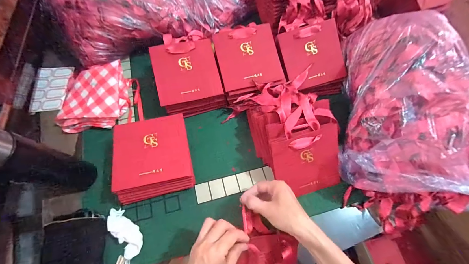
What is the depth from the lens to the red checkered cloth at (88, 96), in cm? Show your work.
Edges: (63, 101), (130, 101)
Physical size across the line of sight ≈ 16.0 cm
Apparent size = 130 − 63 = 67 px
Focal length ≈ 210 px
Depth = focal length × physical size ÷ apparent size = 210 × 16.0 ÷ 67 = 50.1 cm
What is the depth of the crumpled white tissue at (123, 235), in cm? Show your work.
Edges: (112, 208), (137, 255)
Physical size across the line of sight ≈ 10.0 cm
Apparent size = √((137 − 112)² + (255 − 208)²) = 53 px
Depth = focal length × physical size ÷ apparent size = 210 × 10.0 ÷ 53 = 39.6 cm
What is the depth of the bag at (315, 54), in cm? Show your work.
Edges: (300, 28), (317, 87)
Physical size across the line of sight ≈ 14.8 cm
Apparent size = √((317 − 300)² + (87 − 28)²) = 61 px
Depth = focal length × physical size ÷ apparent size = 210 × 14.8 ÷ 61 = 51.0 cm
